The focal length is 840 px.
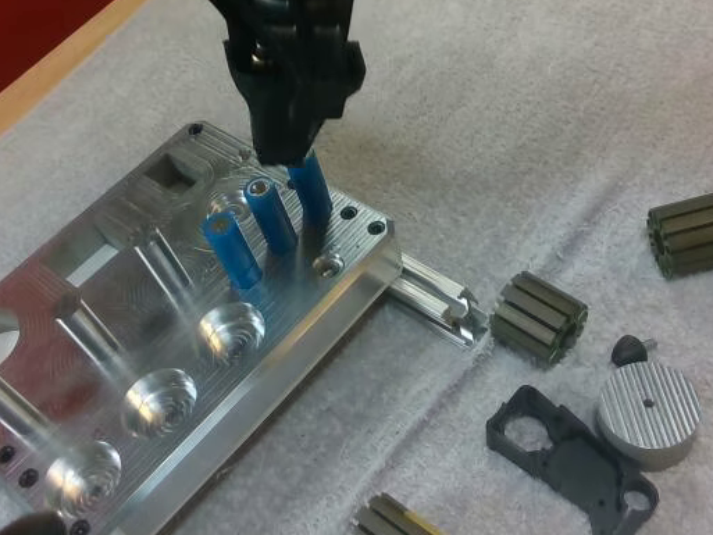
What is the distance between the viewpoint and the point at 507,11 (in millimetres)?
642

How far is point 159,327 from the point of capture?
463mm

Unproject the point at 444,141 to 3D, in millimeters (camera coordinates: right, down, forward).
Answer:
(59, -86, 576)

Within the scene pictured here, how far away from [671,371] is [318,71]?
0.227 meters

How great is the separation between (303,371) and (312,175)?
4.21 inches

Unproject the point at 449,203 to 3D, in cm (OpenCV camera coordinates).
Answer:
(6.0, -4.1, 54.2)

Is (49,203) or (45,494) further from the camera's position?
(49,203)

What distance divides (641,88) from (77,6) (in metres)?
0.766

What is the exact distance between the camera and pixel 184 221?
505 millimetres

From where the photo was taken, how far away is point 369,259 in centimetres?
46.5

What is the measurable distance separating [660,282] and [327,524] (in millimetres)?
229

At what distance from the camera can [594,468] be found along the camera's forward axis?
0.410 m

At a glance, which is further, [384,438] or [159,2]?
[159,2]

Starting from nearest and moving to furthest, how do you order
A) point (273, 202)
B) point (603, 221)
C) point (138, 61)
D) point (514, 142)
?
point (273, 202) < point (603, 221) < point (514, 142) < point (138, 61)

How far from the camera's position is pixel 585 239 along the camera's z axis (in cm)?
50.3

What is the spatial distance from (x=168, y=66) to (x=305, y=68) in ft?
1.244

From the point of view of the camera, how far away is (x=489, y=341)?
0.474 meters

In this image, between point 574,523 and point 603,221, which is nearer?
point 574,523

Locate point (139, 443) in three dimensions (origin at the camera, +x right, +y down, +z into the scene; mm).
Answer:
(-108, 88, 425)

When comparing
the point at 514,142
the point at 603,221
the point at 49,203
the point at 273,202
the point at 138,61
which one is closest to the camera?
the point at 273,202

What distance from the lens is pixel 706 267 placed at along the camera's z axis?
0.470 meters

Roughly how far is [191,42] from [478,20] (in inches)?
9.09

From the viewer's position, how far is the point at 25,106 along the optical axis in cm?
69.2
